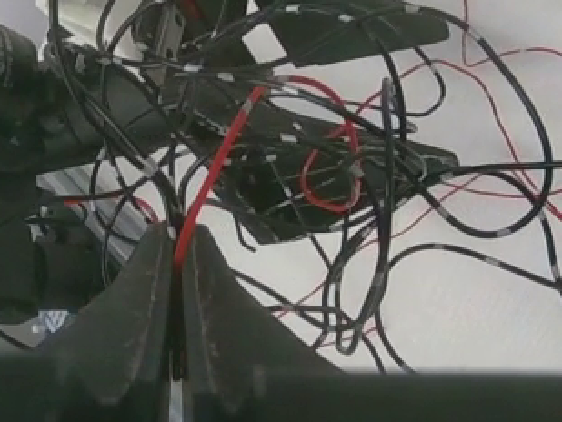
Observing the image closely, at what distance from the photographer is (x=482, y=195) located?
0.436 m

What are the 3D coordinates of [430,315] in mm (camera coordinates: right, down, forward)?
(90, 63, 453)

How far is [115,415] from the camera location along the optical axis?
0.040 metres

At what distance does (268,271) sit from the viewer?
535mm

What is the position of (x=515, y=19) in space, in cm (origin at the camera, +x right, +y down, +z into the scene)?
(13.9, -11.5, 43.0)

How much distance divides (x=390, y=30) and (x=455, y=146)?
5.05 inches

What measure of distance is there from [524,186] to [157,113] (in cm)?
22.8

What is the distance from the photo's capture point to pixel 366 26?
1.104ft

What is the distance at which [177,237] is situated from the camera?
12.4 centimetres

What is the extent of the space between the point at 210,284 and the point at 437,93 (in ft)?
1.261

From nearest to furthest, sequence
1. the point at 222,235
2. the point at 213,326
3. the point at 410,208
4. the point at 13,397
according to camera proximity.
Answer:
the point at 13,397 < the point at 213,326 < the point at 410,208 < the point at 222,235

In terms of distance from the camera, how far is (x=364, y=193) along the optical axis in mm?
306

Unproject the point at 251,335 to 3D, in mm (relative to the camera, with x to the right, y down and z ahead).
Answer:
(-4, 14, 84)

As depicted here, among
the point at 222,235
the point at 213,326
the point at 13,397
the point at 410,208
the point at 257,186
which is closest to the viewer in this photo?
the point at 13,397

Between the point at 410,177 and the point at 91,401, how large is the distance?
28.5 cm

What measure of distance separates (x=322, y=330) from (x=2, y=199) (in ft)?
0.796

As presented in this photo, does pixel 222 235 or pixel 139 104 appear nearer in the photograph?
pixel 139 104

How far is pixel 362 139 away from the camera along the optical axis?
0.982 ft

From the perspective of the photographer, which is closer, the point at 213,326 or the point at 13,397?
the point at 13,397

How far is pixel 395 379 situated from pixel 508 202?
413 mm

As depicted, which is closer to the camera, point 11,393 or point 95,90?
point 11,393

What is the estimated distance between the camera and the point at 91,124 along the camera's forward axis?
0.304m

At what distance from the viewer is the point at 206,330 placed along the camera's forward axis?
85 mm
